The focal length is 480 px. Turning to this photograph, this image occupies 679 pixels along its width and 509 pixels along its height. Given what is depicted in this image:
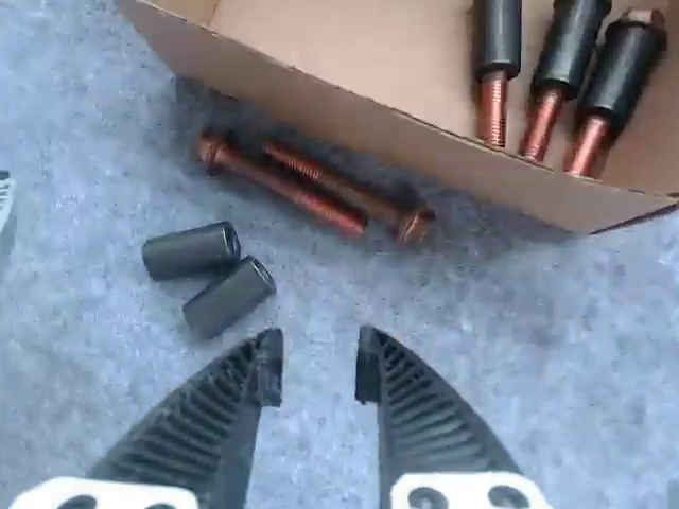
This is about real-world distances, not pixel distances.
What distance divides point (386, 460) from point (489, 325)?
0.373 ft

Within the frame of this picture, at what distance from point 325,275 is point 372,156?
0.173 ft

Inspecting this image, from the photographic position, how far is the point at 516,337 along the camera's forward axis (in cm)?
18.4

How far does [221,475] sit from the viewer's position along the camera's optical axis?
81 mm

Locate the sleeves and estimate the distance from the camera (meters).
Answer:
[229,298], 0.187 meters

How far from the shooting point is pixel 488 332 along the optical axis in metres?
0.185

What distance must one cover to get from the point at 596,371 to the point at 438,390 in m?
0.106

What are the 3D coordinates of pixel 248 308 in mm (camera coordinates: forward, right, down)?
(186, -38, 21)

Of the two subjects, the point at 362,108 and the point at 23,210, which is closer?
the point at 362,108

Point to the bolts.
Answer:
(303, 195)

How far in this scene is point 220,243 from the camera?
191mm

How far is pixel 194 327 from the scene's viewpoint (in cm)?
19.0

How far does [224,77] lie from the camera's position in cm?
18.4

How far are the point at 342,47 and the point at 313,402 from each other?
150 millimetres

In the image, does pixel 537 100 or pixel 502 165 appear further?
pixel 537 100

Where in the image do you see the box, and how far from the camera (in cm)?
(350, 118), 16.0 cm

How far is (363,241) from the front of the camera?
19.7 cm

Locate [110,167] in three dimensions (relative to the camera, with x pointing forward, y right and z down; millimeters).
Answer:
(215, -106, -39)

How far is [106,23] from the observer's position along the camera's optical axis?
225 mm
